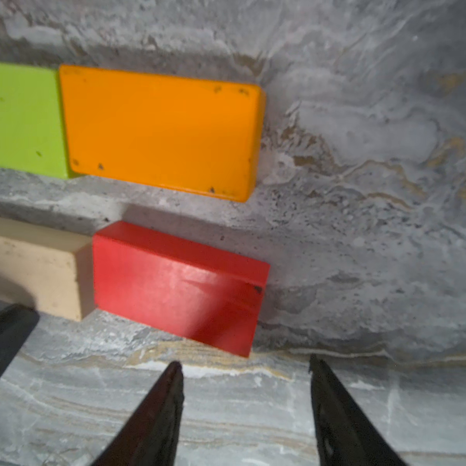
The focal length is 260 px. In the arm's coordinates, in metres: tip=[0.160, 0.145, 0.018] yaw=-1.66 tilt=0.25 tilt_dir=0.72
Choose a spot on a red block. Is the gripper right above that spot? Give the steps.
Red block: at (173, 284)
Going straight down, the gripper lands at: (256, 351)
Error right in the picture ≈ -0.025 m
Error up in the picture ≈ 0.034 m
Picture right, in the arm's axes = (cos(yaw), sin(yaw)) = (cos(-1.66), sin(-1.66)) = (-0.089, -0.996)
Picture up, in the arm's axes = (-sin(yaw), cos(yaw)) = (0.996, -0.089)
Move = error right × picture right + error up × picture up = -0.025 × (-0.089, -0.996) + 0.034 × (0.996, -0.089) = (0.036, 0.022) m
Goal = tip + move = (0.160, 0.145) + (0.036, 0.022) = (0.196, 0.167) m
Distance to move = √(0.036² + 0.022²) = 0.042 m
Lined up (within 0.02 m)? 0.042 ≥ 0.02, so no
